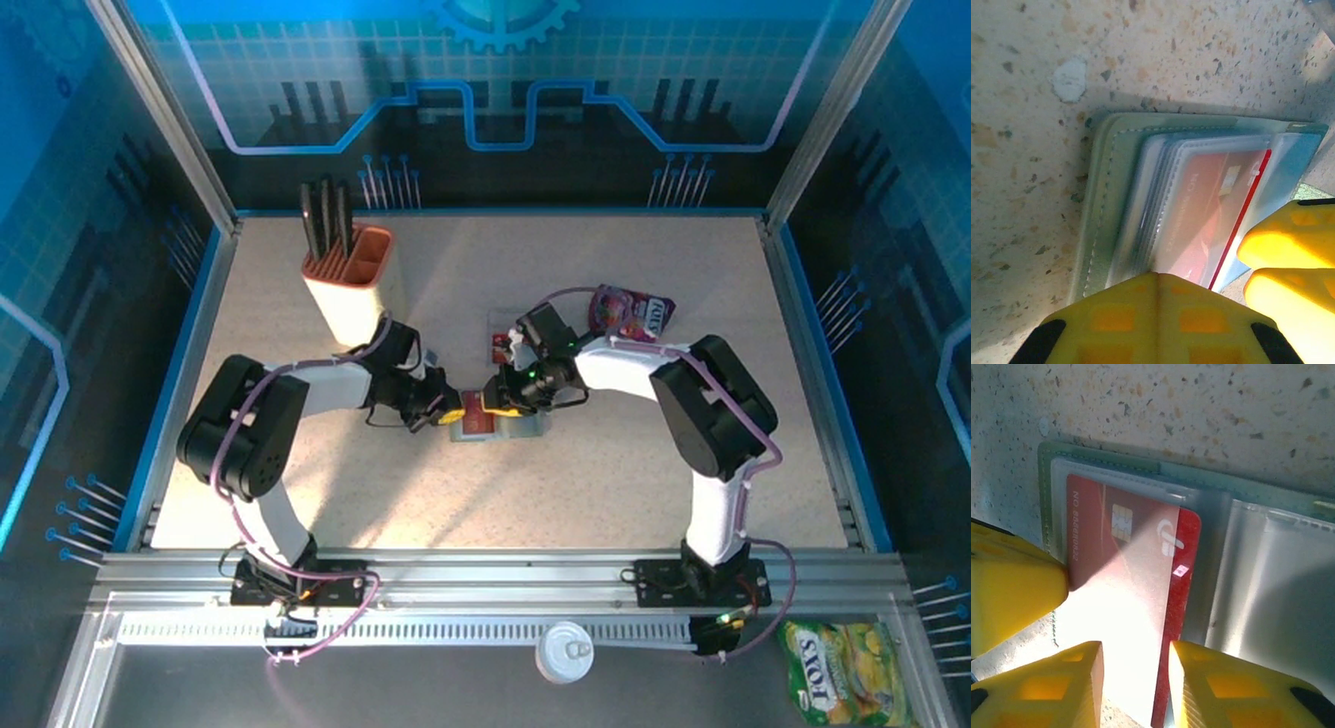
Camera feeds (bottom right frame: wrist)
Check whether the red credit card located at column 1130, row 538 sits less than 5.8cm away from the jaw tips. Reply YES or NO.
YES.
